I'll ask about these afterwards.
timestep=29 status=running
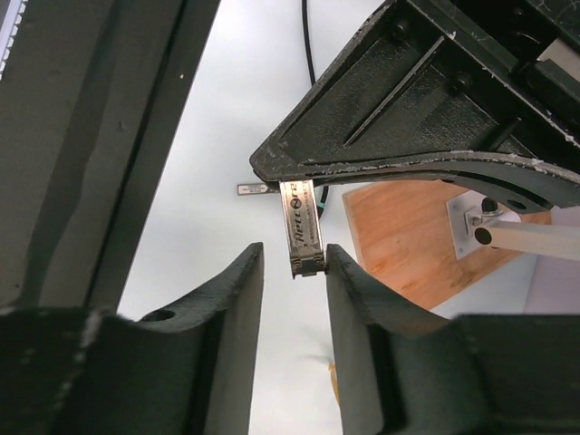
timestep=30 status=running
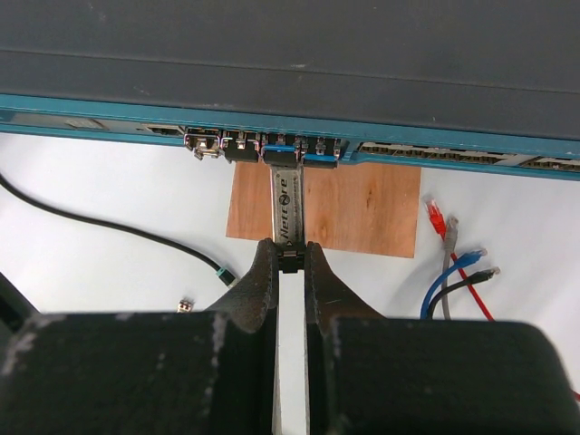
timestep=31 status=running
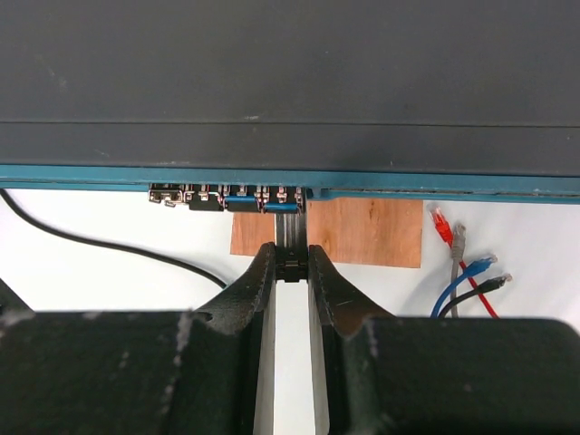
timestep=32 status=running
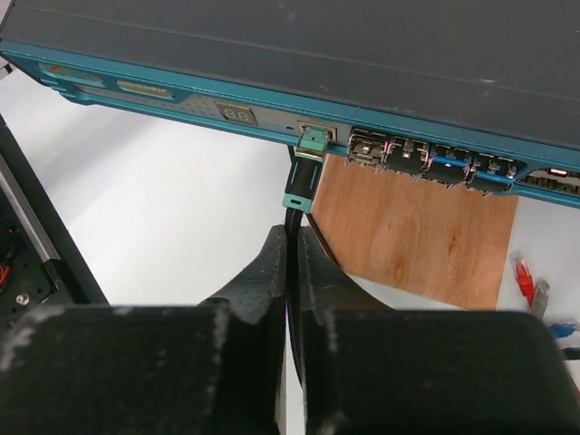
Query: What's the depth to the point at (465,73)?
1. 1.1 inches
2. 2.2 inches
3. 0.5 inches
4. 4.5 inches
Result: 4
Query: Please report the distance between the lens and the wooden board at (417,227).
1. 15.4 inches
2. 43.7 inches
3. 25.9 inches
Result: 1
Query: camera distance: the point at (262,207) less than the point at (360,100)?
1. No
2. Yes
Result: 1
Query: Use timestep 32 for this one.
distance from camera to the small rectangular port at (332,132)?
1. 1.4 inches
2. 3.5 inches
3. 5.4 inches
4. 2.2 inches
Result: 3
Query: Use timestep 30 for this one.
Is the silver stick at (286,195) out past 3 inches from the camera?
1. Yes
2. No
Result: 1
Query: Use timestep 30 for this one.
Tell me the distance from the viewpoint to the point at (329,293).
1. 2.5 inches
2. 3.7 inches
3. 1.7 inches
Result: 2
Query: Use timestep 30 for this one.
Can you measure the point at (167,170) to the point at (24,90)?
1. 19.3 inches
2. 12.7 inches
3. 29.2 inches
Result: 2
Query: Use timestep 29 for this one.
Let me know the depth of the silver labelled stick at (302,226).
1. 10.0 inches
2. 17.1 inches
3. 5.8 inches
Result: 3
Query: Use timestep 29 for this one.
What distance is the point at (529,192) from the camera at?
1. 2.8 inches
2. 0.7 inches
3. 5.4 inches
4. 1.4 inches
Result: 3
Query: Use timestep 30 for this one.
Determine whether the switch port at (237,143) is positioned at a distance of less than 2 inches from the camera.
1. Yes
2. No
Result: 2
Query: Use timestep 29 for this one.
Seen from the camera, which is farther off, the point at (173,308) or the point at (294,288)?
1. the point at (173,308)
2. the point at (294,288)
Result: 2
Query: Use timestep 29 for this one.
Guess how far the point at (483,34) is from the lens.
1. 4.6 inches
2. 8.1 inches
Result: 1
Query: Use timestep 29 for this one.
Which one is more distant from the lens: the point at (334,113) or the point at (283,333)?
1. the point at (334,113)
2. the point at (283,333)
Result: 2
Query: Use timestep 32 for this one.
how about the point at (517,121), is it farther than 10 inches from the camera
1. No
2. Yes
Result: 1
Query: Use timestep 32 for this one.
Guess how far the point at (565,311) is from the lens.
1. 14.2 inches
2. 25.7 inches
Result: 1
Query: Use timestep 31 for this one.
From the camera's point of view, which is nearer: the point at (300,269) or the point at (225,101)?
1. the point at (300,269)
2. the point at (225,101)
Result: 2
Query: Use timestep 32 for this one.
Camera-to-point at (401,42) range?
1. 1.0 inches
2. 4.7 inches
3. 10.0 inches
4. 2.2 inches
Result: 2
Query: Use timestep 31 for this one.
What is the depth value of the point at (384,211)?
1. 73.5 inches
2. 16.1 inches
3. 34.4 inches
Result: 2
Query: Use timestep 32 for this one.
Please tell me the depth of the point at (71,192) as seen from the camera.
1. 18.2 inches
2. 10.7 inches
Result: 1
